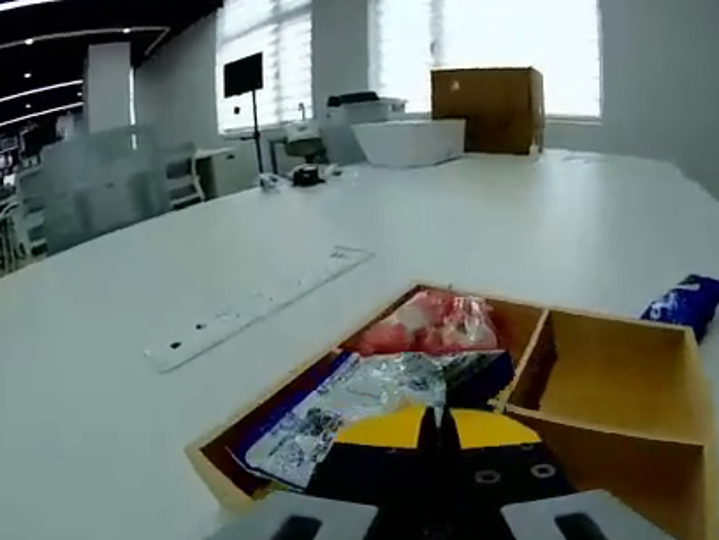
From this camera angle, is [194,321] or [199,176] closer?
[194,321]

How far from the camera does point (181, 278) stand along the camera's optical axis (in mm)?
440

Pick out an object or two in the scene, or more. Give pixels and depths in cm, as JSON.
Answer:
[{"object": "wooden box", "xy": [621, 386], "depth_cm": 18.6}]

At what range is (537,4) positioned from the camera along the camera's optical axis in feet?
5.723

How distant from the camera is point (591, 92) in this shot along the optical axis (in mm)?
1778

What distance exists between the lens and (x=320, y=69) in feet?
9.627

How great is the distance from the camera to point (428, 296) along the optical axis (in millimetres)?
224

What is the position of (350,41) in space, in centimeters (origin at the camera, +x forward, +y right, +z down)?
(265.0, -14.8, -187.0)

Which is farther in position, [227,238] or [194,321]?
[227,238]

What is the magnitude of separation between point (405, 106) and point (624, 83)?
4.919 ft

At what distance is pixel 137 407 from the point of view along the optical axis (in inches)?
8.84

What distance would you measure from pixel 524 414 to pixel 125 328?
0.371 meters

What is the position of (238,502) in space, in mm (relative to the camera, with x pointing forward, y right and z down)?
(116, -51, 88)

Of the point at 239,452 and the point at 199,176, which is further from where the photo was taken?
the point at 199,176

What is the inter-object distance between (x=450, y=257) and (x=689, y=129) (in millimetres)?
2239

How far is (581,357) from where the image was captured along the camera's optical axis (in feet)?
0.693

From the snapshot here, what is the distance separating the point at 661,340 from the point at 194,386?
324 mm

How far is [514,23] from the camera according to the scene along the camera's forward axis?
1899 millimetres
